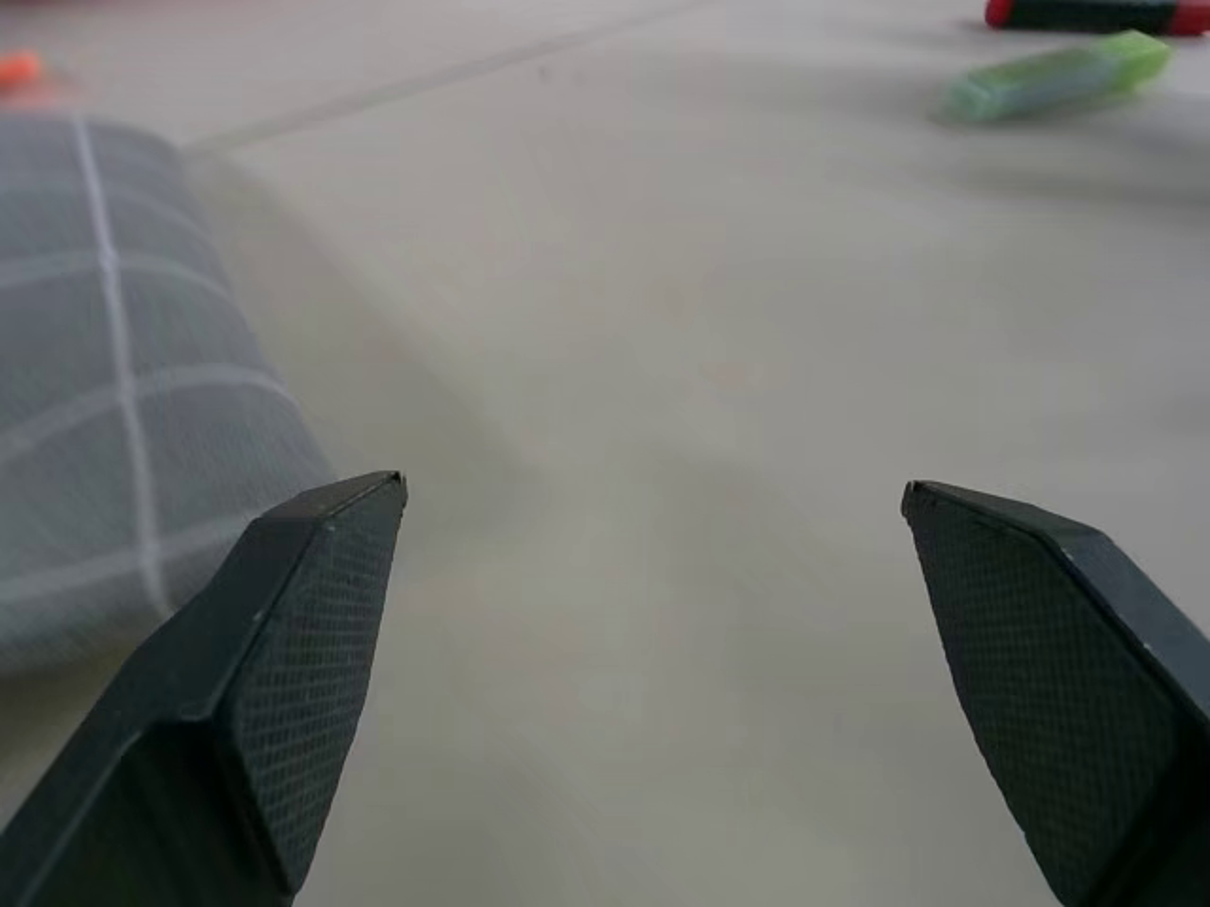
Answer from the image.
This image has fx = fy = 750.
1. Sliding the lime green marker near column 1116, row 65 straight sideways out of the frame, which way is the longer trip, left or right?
left
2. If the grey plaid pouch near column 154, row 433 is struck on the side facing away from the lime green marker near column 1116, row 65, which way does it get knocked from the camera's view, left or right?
right
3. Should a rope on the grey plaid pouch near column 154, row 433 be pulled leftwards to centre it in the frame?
no
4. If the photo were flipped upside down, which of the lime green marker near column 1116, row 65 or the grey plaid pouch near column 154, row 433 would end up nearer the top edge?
the grey plaid pouch
